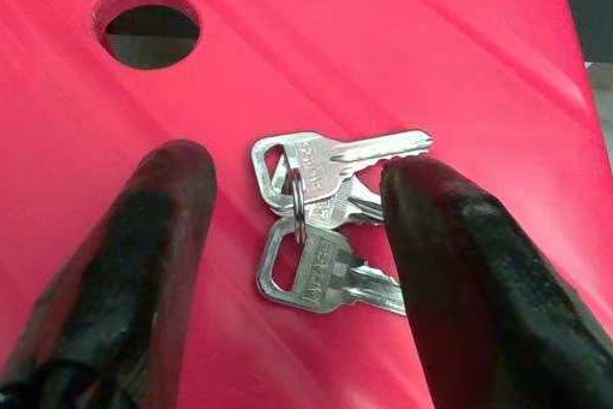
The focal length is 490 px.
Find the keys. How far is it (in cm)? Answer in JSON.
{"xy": [328, 220], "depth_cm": 11.4}
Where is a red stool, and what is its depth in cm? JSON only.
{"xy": [385, 4], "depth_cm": 13.9}
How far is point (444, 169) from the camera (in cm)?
9.4
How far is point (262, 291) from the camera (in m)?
0.106
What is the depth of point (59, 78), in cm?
12.6
